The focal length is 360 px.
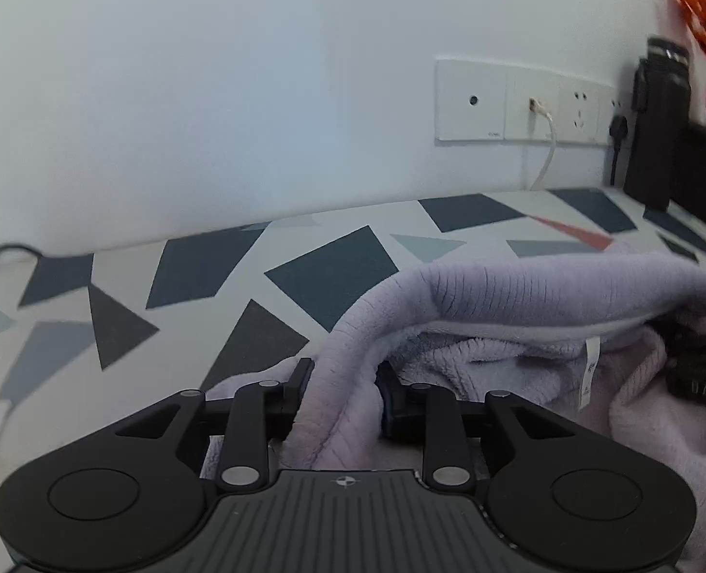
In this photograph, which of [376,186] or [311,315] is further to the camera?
[376,186]

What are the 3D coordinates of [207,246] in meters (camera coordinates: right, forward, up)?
(-0.135, 0.318, 0.037)

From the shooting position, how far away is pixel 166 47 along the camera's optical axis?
23.9 centimetres

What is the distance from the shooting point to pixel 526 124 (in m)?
0.353

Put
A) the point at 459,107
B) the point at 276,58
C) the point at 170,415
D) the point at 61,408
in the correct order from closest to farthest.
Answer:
1. the point at 170,415
2. the point at 61,408
3. the point at 276,58
4. the point at 459,107

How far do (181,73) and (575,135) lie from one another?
45.0 cm

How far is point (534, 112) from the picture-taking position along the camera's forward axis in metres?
0.346

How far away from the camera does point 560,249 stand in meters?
0.295

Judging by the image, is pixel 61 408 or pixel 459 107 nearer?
pixel 61 408

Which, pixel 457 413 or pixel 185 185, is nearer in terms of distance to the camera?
pixel 457 413

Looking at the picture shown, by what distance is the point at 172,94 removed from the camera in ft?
0.875

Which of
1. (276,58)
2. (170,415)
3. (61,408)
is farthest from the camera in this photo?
(276,58)

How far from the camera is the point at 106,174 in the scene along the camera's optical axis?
0.940 ft

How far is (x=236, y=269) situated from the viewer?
28.6 centimetres

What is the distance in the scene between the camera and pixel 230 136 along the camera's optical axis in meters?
0.306

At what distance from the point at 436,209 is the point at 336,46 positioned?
18.8 centimetres

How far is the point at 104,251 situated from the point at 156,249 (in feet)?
0.235

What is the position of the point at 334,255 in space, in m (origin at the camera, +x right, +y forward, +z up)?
(-0.015, 0.295, 0.025)

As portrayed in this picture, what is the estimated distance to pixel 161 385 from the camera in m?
0.193

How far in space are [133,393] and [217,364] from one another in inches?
2.28

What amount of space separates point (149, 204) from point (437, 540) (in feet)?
1.204

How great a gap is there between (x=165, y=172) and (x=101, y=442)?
0.312 m

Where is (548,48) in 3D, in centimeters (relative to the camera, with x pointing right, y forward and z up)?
(22.4, 30.4, 27.1)
